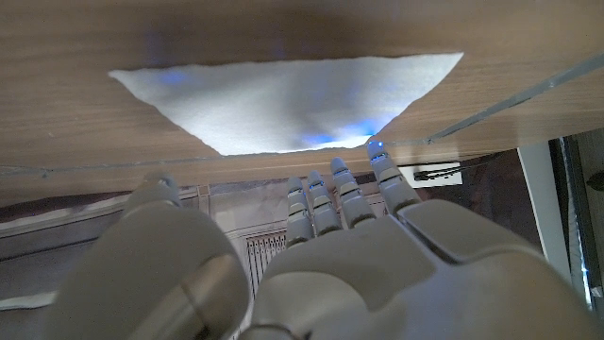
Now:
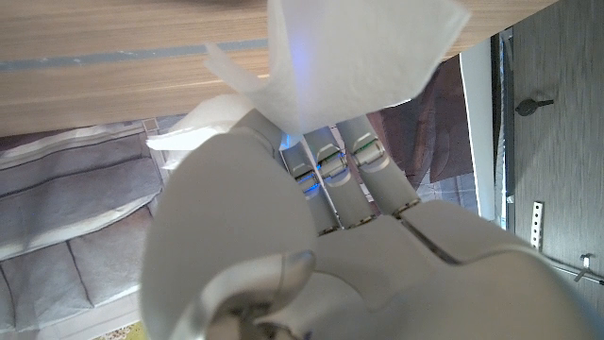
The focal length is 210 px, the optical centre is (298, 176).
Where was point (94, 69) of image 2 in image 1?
[174, 165]
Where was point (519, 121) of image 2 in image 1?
[594, 197]
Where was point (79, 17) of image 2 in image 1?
[177, 145]
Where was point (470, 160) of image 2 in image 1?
[541, 251]
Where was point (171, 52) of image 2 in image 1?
[238, 155]
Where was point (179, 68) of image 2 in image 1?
[241, 162]
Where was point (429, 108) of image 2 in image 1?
[483, 188]
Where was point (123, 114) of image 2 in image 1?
[183, 183]
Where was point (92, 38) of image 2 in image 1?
[181, 152]
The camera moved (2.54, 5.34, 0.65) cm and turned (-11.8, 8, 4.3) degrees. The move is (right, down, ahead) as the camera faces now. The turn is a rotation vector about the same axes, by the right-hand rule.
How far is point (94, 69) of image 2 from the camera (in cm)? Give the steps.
In image 1: (174, 165)
Lens distortion: small, but non-square pixels can throw off triangulation
Depth ~ 22.1 cm
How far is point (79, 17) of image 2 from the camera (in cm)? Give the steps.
In image 1: (177, 145)
Lens distortion: small, but non-square pixels can throw off triangulation
Depth ~ 15.0 cm
